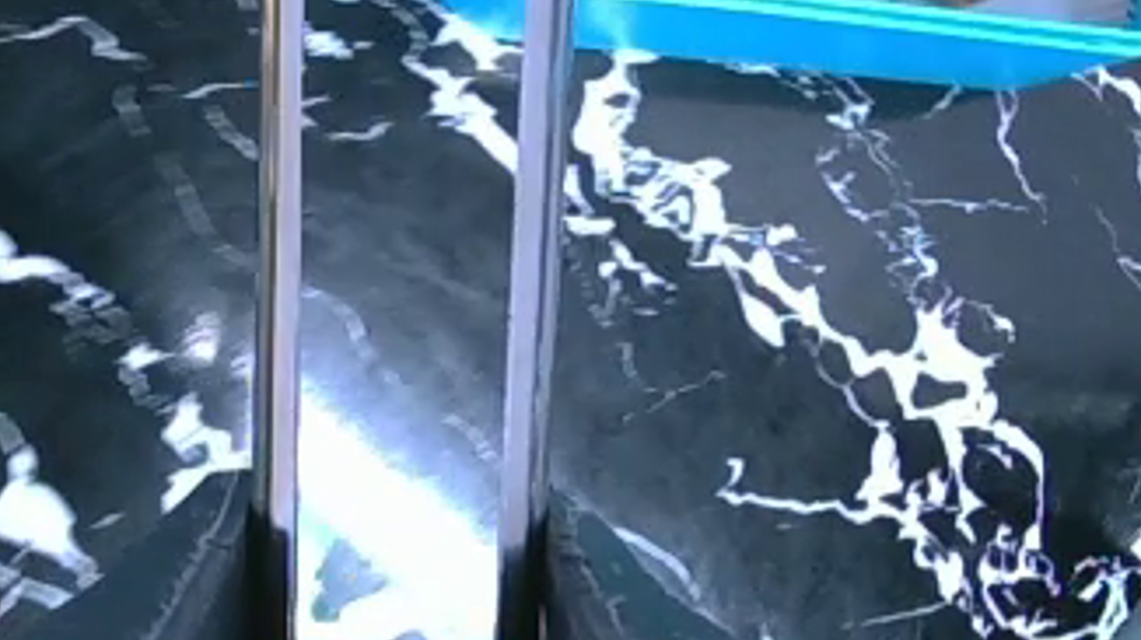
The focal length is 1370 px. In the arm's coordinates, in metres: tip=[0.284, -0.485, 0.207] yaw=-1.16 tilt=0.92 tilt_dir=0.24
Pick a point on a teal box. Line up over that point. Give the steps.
Teal box: at (869, 15)
Where the gripper would land: (235, 446)
Gap right in the picture ≈ 0.134 m
Gap up in the picture ≈ 0.101 m
Picture right, in the arm's axes = (cos(yaw), sin(yaw)) = (cos(-1.16), sin(-1.16)) = (0.399, -0.917)
Picture up, in the arm's axes = (-sin(yaw), cos(yaw)) = (0.917, 0.399)
Move = gap right * picture right + gap up * picture up = 0.134 * (0.399, -0.917) + 0.101 * (0.917, 0.399) = (0.146, -0.083) m
Goal = tip + move = (0.284, -0.485) + (0.146, -0.083) = (0.430, -0.568) m
Length of the move = sqrt(0.146^2 + (-0.083)^2) = 0.168 m
Lined up to begin with (within 0.02 m)? 0.168 >= 0.02, so no
